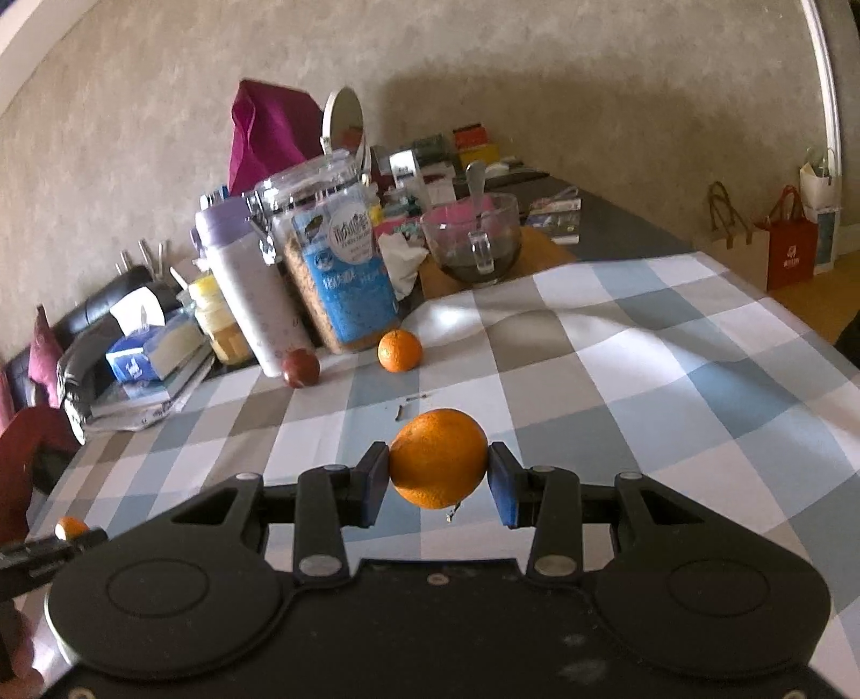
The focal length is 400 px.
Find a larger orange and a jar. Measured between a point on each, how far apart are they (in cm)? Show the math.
Larger orange: at (437, 462), depth ≈ 13.0 cm
Jar: at (315, 207), depth ≈ 31.9 cm
Difference across the image ≈ 19.4 cm
Depth difference = 31.9 − 13.0 = 18.9 cm
Straight-line distance = √(difference across the image² + depth difference²) = √(19.4² + 18.9²) = 27.1 cm
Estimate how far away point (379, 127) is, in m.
1.250
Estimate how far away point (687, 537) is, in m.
0.056
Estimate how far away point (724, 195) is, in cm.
133.5
